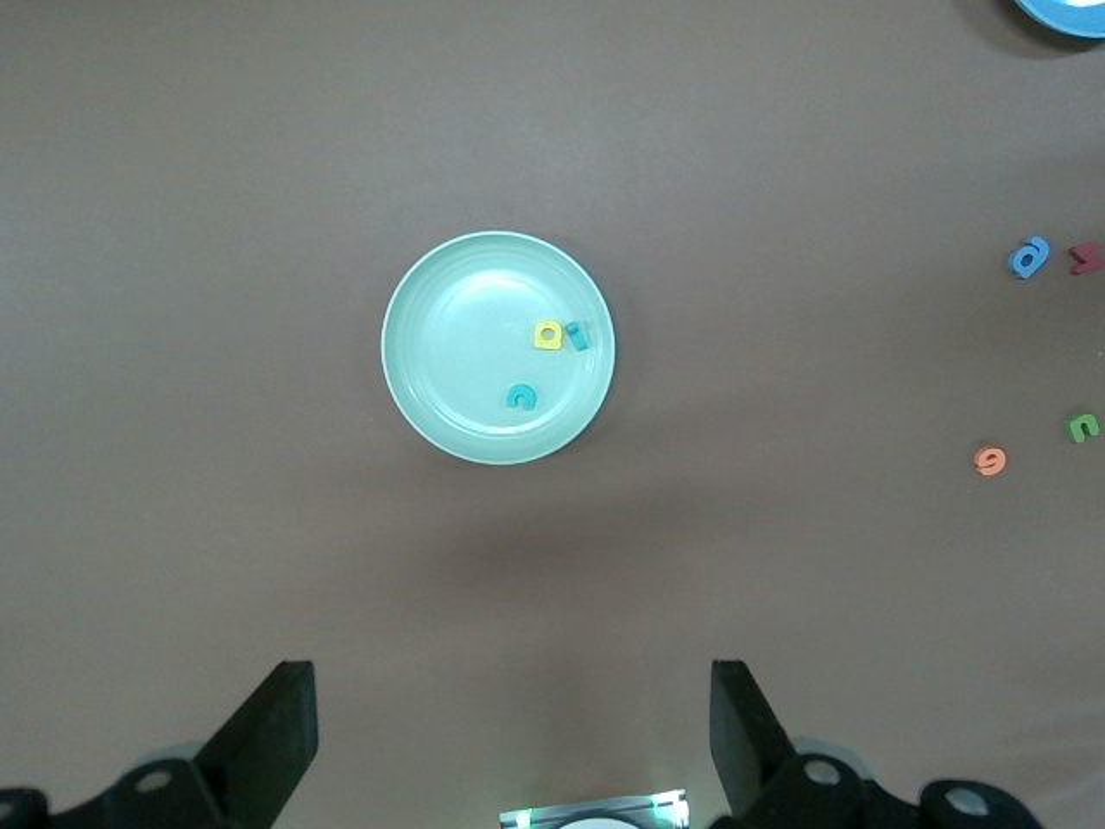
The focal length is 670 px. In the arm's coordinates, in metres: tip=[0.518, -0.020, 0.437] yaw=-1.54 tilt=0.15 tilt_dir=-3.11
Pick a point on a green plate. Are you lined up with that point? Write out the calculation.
Green plate: at (470, 306)
Spot straight below the gripper: (545, 376)
Error right in the image ≈ -0.063 m
Error up in the image ≈ 0.061 m
Image right, in the arm's axes = (cos(yaw), sin(yaw)) = (cos(-1.54), sin(-1.54)) = (0.031, -1.000)
Image up, in the arm's axes = (-sin(yaw), cos(yaw)) = (1.000, 0.031)
Move = error right · image right + error up · image up = -0.063 · (0.031, -1.000) + 0.061 · (1.000, 0.031) = (0.059, 0.065) m
Goal = tip + move = (0.518, -0.020) + (0.059, 0.065) = (0.577, 0.045) m
Length of the move = √(0.059² + 0.065²) = 0.088 m
Lined up (within 0.02 m)? 0.088 ≥ 0.02, so no
